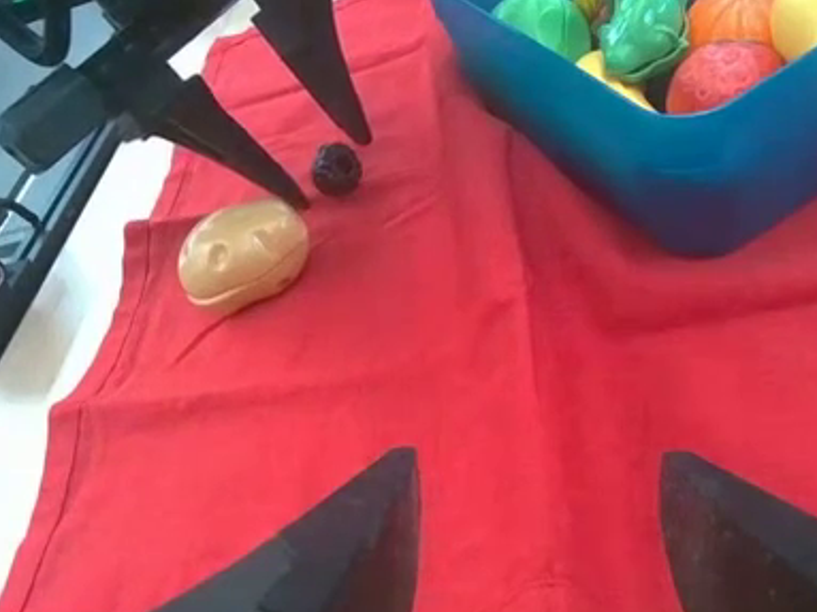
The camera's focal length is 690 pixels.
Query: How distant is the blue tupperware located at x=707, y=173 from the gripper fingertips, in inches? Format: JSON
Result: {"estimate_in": 5}
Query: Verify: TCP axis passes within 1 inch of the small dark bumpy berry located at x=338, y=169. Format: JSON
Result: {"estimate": false}
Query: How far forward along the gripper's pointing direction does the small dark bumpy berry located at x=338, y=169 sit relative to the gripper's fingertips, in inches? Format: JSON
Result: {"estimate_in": 10}
